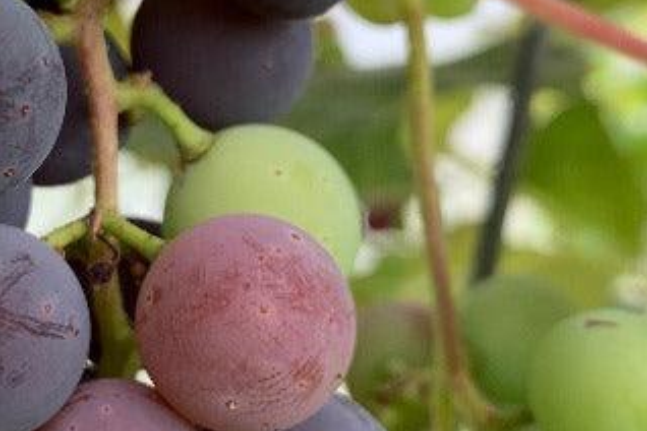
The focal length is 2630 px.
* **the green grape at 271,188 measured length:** 1.4 centimeters
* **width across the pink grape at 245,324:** 1.6 centimeters
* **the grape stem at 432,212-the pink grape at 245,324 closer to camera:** the pink grape
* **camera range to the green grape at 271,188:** 20.3 centimeters
